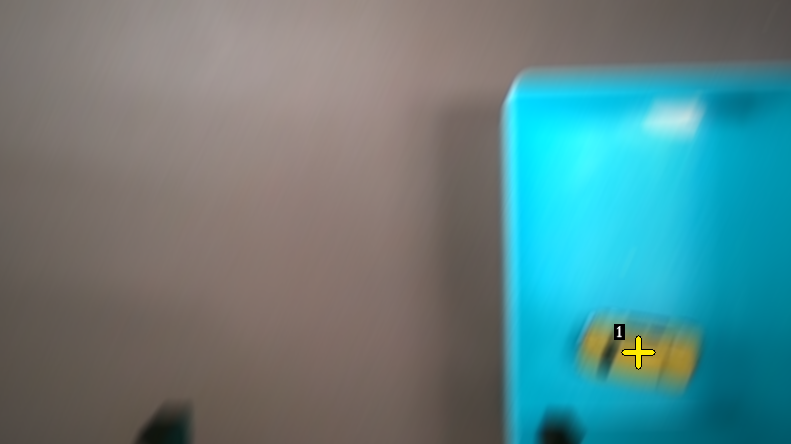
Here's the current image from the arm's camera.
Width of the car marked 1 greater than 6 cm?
No
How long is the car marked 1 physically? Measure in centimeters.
10.2
